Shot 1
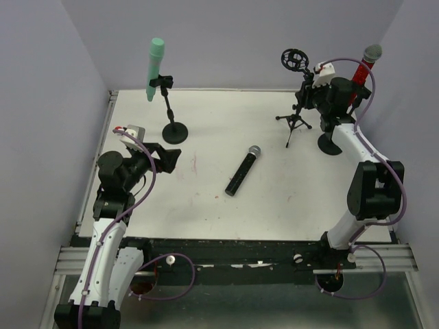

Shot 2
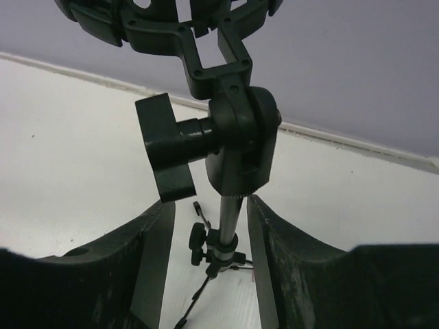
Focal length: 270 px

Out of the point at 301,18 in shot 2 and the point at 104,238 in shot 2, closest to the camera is the point at 104,238 in shot 2.
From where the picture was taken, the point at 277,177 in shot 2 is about forty-one centimetres away.
